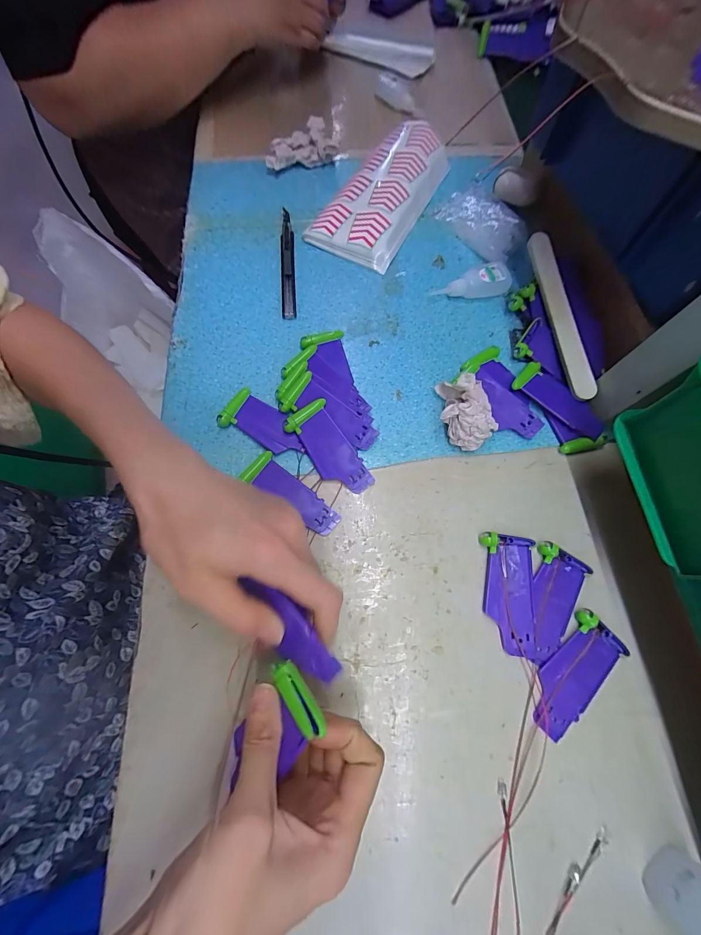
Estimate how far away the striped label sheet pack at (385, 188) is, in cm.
42.2
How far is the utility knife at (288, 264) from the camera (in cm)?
39.7
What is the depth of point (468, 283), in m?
0.372
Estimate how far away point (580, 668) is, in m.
0.257
